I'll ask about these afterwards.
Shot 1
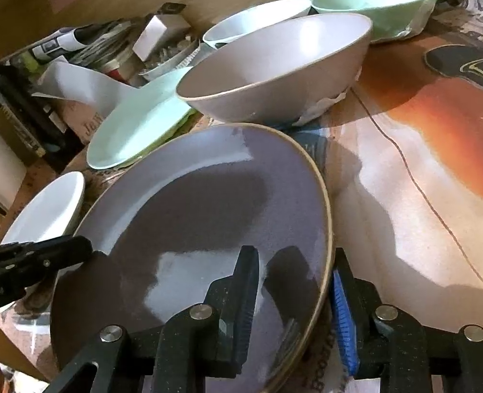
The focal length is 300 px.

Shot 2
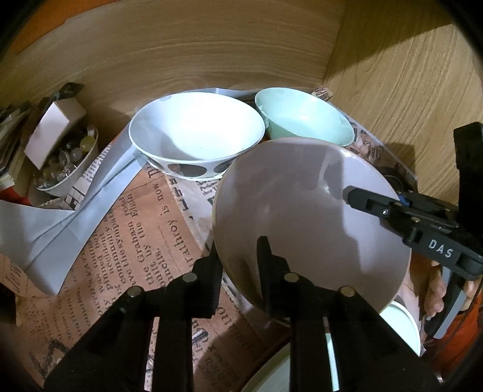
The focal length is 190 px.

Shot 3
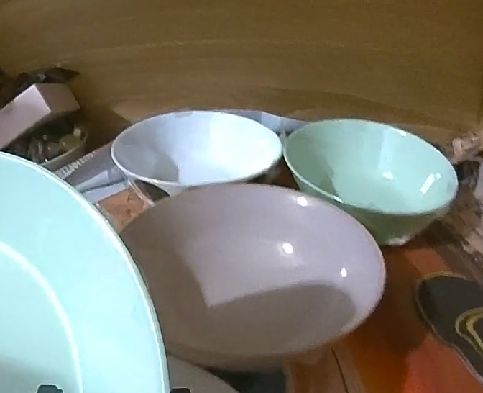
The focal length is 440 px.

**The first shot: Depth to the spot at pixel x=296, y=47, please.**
About 247 mm.

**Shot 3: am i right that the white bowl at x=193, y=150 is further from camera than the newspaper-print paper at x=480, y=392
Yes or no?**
yes

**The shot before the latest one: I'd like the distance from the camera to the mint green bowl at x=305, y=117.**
The depth is 269 mm.

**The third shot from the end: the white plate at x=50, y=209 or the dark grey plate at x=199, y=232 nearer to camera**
Pretty sure it's the dark grey plate.

